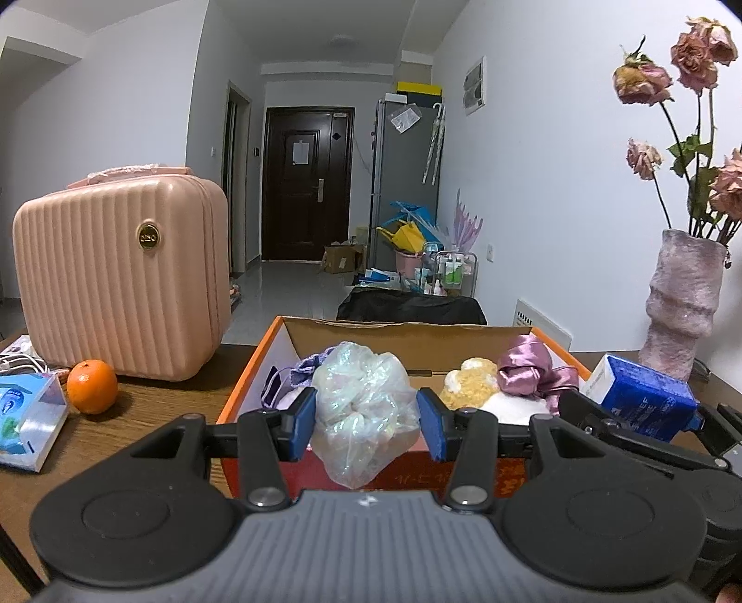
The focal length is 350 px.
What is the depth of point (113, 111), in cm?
187.4
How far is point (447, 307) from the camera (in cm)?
111.4
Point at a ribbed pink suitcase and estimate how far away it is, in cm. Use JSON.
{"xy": [122, 258], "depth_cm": 29.3}
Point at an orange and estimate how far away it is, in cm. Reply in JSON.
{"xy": [91, 381], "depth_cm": 26.7}
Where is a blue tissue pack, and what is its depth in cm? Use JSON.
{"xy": [658, 405], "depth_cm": 13.1}
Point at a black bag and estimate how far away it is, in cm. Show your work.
Pixel: (372, 304)
Opposite edges: (341, 304), (480, 308)
Apparent size = √((480 - 341)² + (308 - 304)²) = 139 px
True size ≈ 45.6 cm
Depth = focal length × true size / apparent size = 350 × 45.6 / 139 = 114.8 cm
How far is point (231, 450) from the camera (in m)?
0.09
